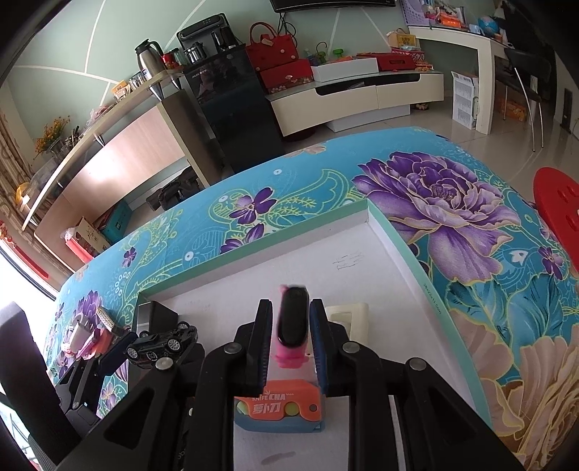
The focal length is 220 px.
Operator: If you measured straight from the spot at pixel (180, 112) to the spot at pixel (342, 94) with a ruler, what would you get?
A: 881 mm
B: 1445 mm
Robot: A
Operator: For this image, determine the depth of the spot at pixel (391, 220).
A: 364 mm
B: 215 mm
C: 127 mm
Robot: B
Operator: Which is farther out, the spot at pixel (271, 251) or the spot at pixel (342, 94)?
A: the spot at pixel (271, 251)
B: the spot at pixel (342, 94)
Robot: B
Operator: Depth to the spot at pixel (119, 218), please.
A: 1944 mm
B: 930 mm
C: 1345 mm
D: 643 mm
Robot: C
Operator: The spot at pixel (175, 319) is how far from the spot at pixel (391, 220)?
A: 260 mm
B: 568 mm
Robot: A
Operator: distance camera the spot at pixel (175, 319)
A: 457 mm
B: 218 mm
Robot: B
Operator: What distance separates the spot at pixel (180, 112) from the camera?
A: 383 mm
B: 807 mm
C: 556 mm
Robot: B
